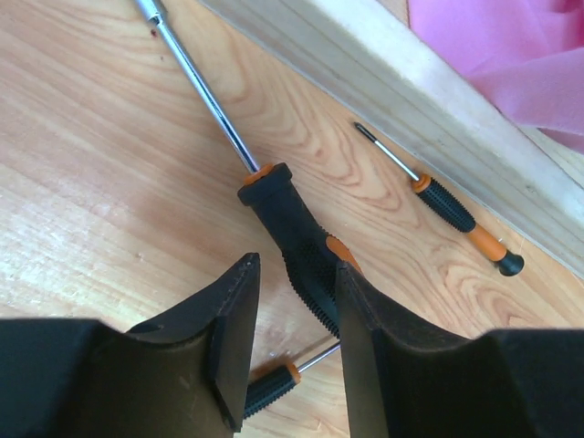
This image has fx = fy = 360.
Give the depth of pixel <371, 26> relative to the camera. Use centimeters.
11.8

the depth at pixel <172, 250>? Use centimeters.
15.5

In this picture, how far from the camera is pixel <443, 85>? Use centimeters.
13.2

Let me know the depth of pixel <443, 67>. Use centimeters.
13.1

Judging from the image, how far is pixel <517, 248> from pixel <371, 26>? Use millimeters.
190

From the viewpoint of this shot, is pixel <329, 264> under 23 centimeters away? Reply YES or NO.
YES.

